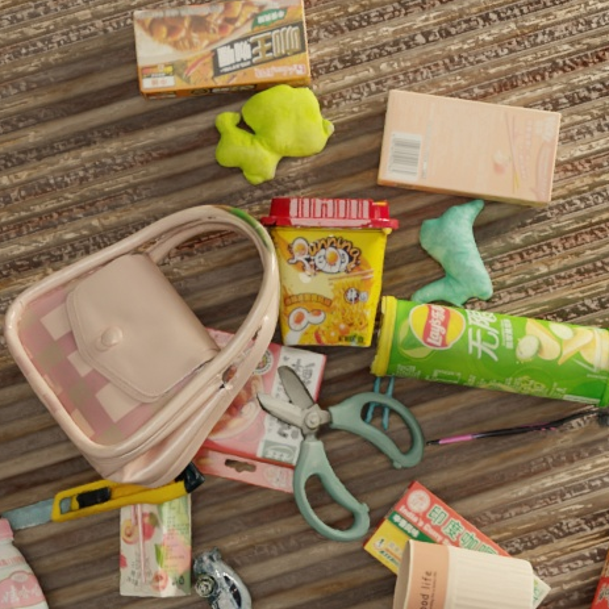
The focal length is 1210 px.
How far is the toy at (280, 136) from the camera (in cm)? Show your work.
Endpoints: (217, 162), (320, 104)
Actual size ≈ 10.6 cm
Size in pixels = √((320 - 217)² + (162 - 104)²) = 118 px
Distance = focal length · actual size / size in pixels = 1210 · 10.6 / 118 = 108.7 cm
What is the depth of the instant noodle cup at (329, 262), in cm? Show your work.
Endpoints: (329, 198), (329, 346)
Actual size ≈ 12.9 cm
Size in pixels = 346 - 198 = 148 px
Distance = focal length · actual size / size in pixels = 1210 · 12.9 / 148 = 105.5 cm
